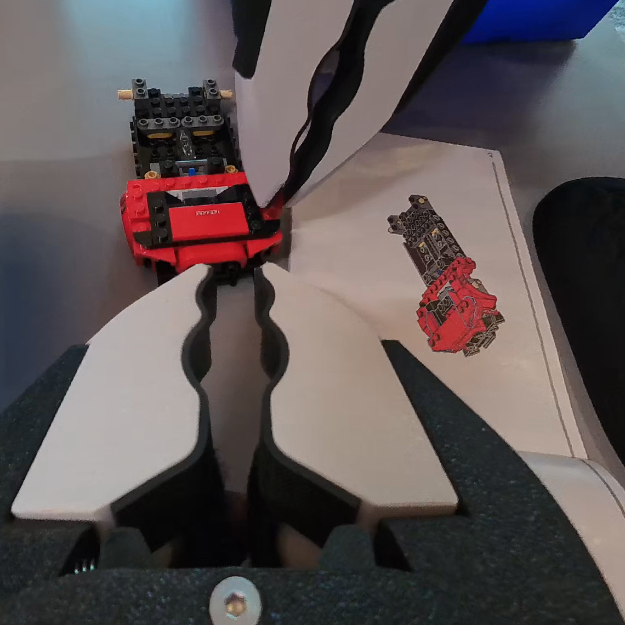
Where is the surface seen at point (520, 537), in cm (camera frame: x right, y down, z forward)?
(2.6, 3.0, 6.7)

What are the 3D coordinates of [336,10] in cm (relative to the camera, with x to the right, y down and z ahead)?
(0.6, -9.5, 13.9)

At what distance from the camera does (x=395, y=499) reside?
0.069 metres

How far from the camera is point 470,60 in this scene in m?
0.338

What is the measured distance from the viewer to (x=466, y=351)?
0.217 meters

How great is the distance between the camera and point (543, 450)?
0.666ft

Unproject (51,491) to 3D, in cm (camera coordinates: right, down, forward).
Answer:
(-4.0, 2.7, 6.1)

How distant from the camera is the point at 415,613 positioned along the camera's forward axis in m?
0.053

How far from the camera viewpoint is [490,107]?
12.41 inches

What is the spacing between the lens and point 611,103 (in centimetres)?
34.8

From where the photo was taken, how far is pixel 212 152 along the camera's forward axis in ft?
0.756

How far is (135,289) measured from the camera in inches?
7.43
